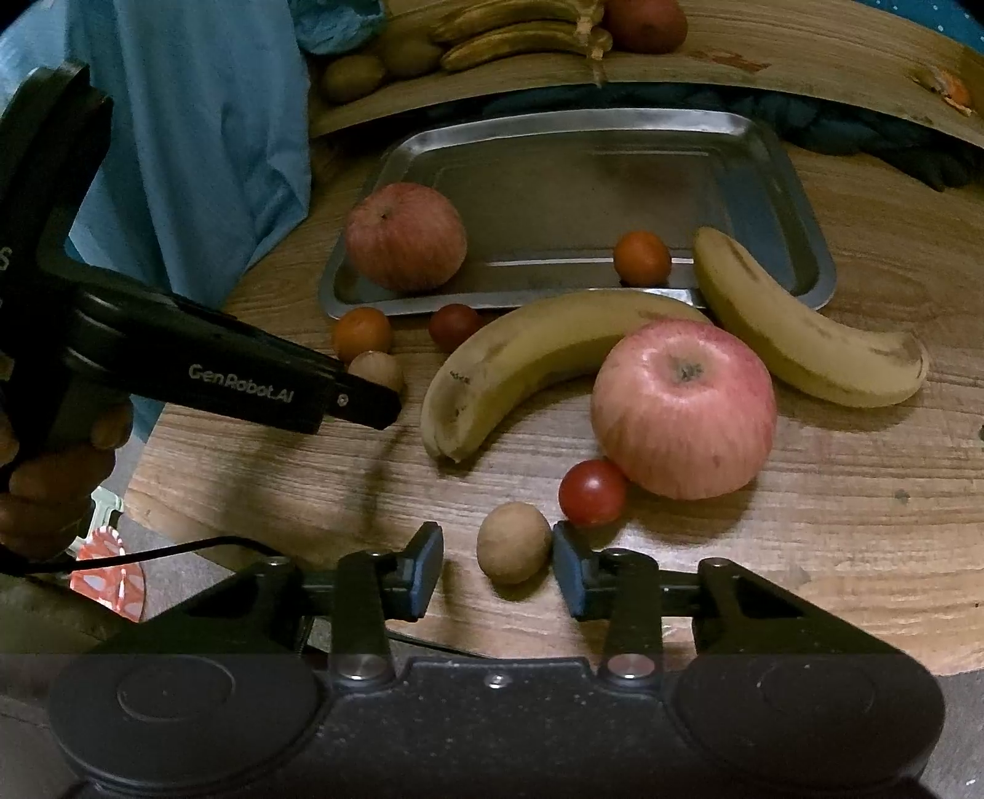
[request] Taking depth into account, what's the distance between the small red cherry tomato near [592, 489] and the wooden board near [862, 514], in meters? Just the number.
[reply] 0.11
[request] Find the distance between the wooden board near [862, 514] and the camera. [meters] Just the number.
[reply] 0.14
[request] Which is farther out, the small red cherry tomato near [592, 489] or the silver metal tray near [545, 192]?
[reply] silver metal tray
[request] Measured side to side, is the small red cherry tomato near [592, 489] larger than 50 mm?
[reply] no
